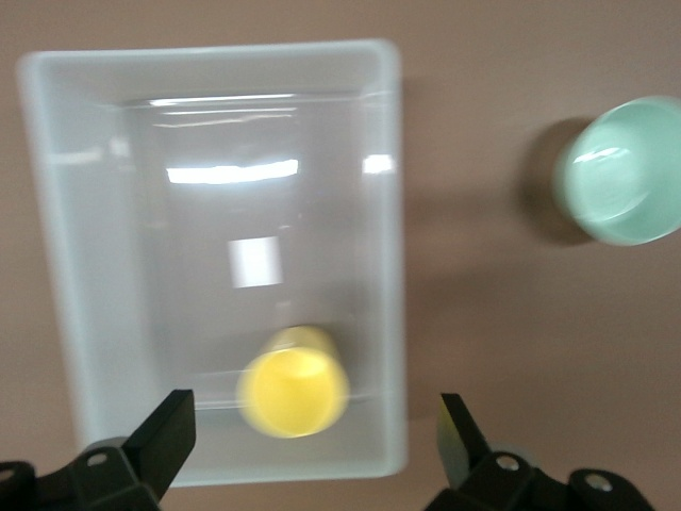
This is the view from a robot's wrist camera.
- the spot at (266, 468)/the spot at (455, 194) closer to camera: the spot at (266, 468)
- 3D distance between the spot at (609, 131) and the spot at (266, 468): 17 in
- the spot at (137, 415) camera depth: 15 in
